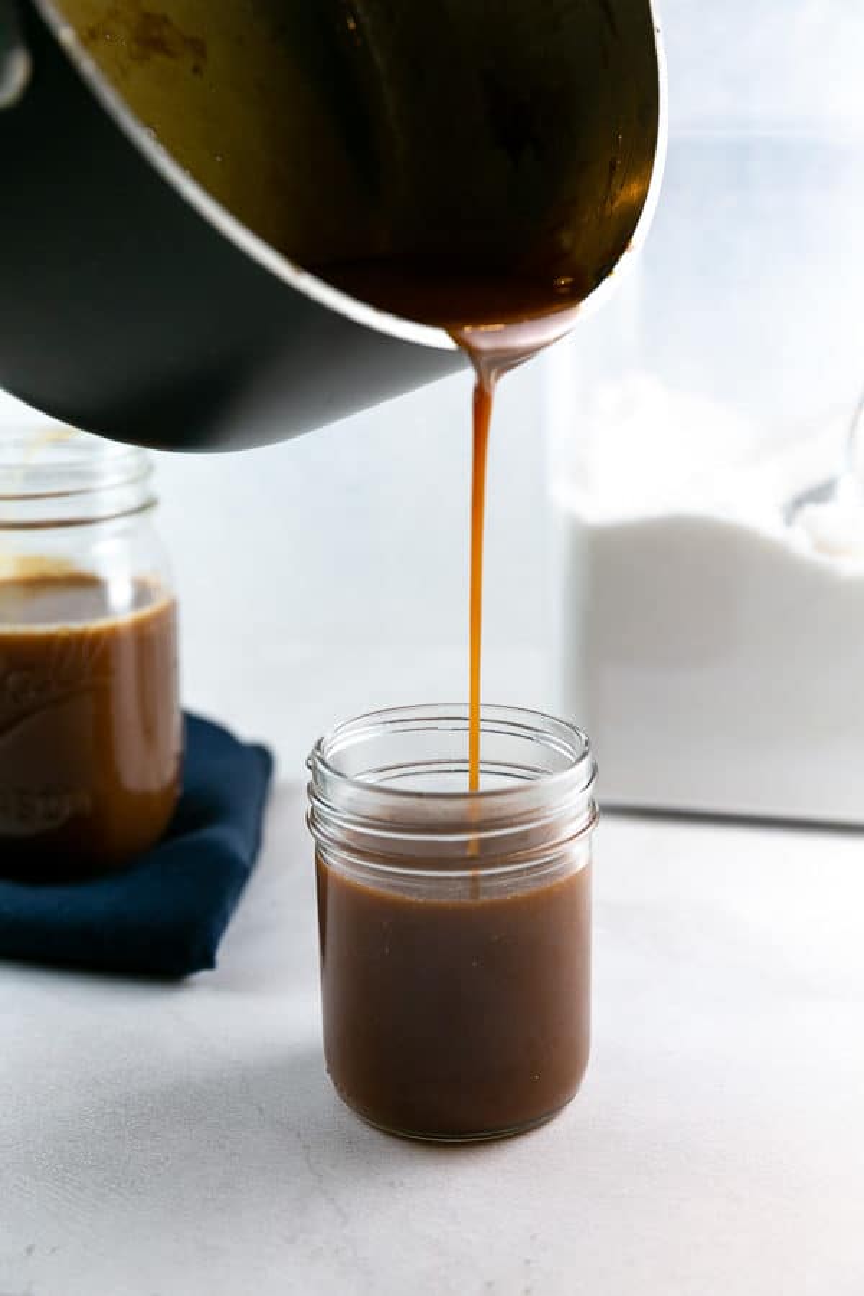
(1) Estimate the physical length of the mason jar rim located at (457, 811) from the picture. A rough figure will do.
Solution: ~71 mm
(2) Judging by the image, how wide do you think the glass mason jar located at (455, 918) is? A rough figure will do.
Solution: ~67 mm
(3) Need to know how long the glass mason jar located at (455, 918) is before moving on. A rough figure will do.
Solution: ~107 mm
